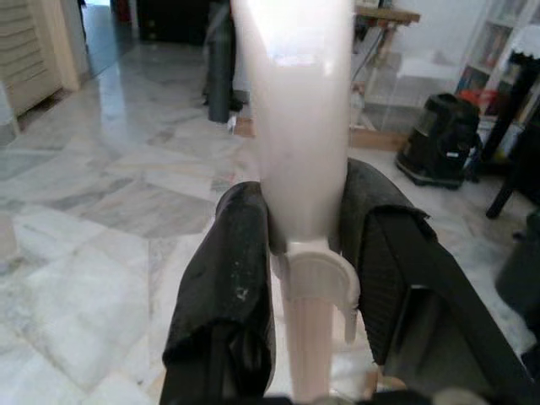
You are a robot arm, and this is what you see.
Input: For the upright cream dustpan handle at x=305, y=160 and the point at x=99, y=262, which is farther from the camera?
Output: Looking at the upright cream dustpan handle at x=305, y=160 and the point at x=99, y=262, the one further back is the point at x=99, y=262.
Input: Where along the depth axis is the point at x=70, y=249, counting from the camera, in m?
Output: Relative to the camera, the point at x=70, y=249 sits at a depth of 1.119 metres.
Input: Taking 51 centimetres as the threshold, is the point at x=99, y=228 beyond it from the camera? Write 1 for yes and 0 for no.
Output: 1
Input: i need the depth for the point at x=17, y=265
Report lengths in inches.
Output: Looking through the camera, the point at x=17, y=265 is about 41.3 inches away.
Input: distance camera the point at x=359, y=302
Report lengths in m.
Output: The camera sees the point at x=359, y=302 at a depth of 0.072 metres.
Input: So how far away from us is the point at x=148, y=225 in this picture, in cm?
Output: In camera coordinates, the point at x=148, y=225 has a depth of 125.5 centimetres.
